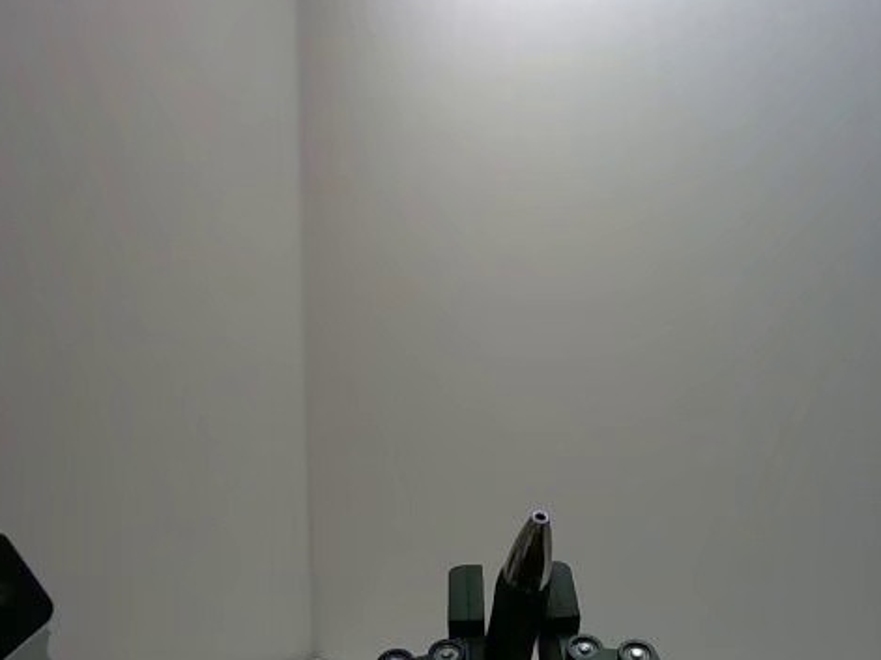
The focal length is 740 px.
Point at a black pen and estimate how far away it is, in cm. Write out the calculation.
Position in the image: (519, 604)
Edge pixels: (490, 618), (539, 626)
Apparent size = sqrt((539 - 490)^2 + (626 - 618)^2) = 50 px
Actual size ≈ 1.1 cm
Depth = focal length * actual size / apparent size = 740 * 1.1 / 50 = 16.3 cm
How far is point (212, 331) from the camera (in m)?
0.855
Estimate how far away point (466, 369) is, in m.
0.771
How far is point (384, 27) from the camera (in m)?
0.843
